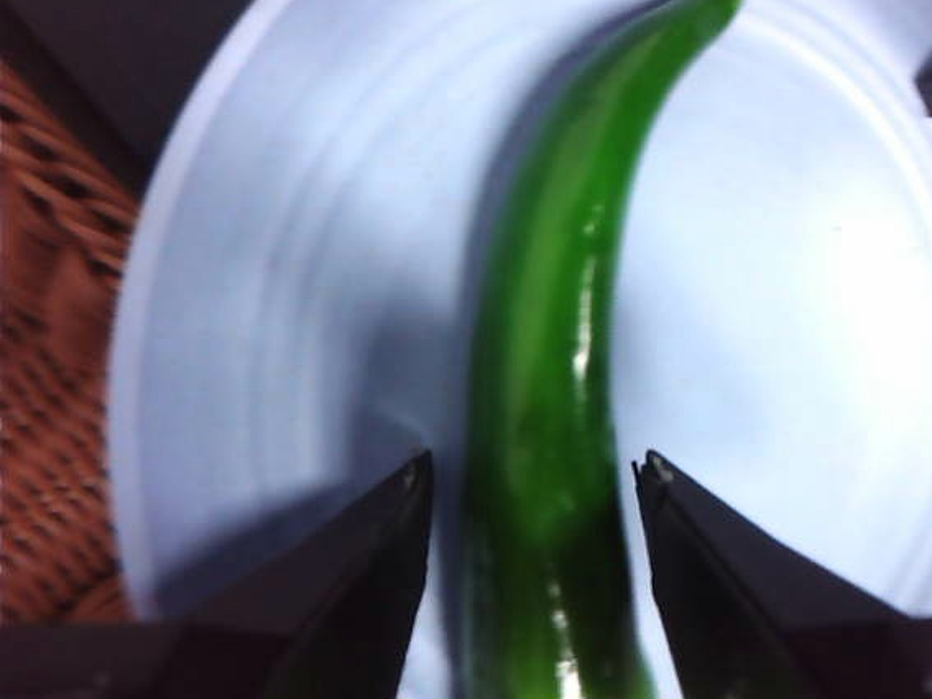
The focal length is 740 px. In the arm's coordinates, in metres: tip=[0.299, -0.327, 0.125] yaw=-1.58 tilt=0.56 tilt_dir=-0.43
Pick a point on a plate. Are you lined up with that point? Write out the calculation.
Plate: at (834, 288)
Where the gripper would land: (537, 477)
Error right in the picture ≈ 0.084 m
Error up in the picture ≈ 0.044 m
Picture right, in the arm's axes = (cos(yaw), sin(yaw)) = (cos(-1.58), sin(-1.58)) = (-0.009, -1.000)
Picture up, in the arm's axes = (-sin(yaw), cos(yaw)) = (1.000, -0.009)
Move = error right × picture right + error up × picture up = 0.084 × (-0.009, -1.000) + 0.044 × (1.000, -0.009) = (0.043, -0.084) m
New position = tip + move = (0.299, -0.327) + (0.043, -0.084) = (0.342, -0.411) m
Distance to move = √(0.043² + (-0.084)²) = 0.094 m
Lined up (within 0.02 m)? 0.094 ≥ 0.02, so no
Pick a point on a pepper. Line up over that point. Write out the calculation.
Pepper: at (549, 629)
Where the gripper would land: (537, 477)
Error right in the picture ≈ 0.000 m
Error up in the picture ≈ -0.025 m
Picture right, in the arm's axes = (cos(yaw), sin(yaw)) = (cos(-1.58), sin(-1.58)) = (-0.009, -1.000)
Picture up, in the arm's axes = (-sin(yaw), cos(yaw)) = (1.000, -0.009)
Move = error right × picture right + error up × picture up = 0.000 × (-0.009, -1.000) + (-0.025) × (1.000, -0.009) = (-0.025, 0.000) m
New position = tip + move = (0.299, -0.327) + (-0.025, 0.000) = (0.274, -0.327) m
Distance to move = √((-0.025)² + 0.000²) = 0.025 m
Lined up to begin with (within 0.02 m)? 0.025 ≥ 0.02, so no
